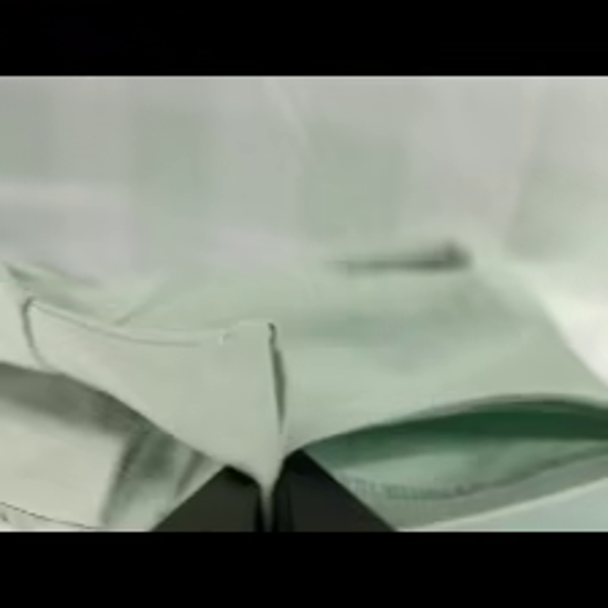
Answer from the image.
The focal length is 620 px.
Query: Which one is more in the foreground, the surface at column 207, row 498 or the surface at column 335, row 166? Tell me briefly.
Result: It's the surface at column 207, row 498.
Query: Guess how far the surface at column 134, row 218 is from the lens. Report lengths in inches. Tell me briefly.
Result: That's 11.9 inches.
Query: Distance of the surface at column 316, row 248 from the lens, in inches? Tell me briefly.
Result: Maybe 10.7 inches.
